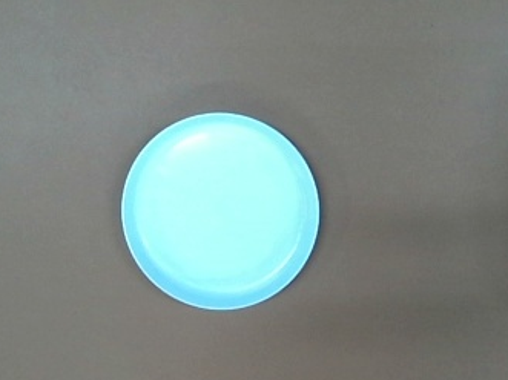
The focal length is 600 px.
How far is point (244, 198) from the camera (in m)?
0.570
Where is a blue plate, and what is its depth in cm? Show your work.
Location: (220, 210)
Endpoints: (221, 112), (221, 310)
Size in pixels = 310 − 112 = 198 px
Real size ≈ 18.6 cm
Depth = focal length × real size / size in pixels = 600 × 18.6 / 198 = 56.4 cm
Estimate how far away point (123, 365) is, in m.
0.609
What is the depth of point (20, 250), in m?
0.584
